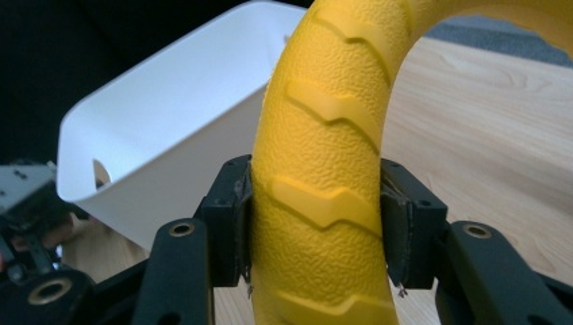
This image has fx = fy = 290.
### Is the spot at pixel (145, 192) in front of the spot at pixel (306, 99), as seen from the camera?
no

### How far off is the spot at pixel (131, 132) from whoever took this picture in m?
Estimated at 0.365 meters.

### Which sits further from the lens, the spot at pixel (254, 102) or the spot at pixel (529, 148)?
The spot at pixel (529, 148), I'd say.

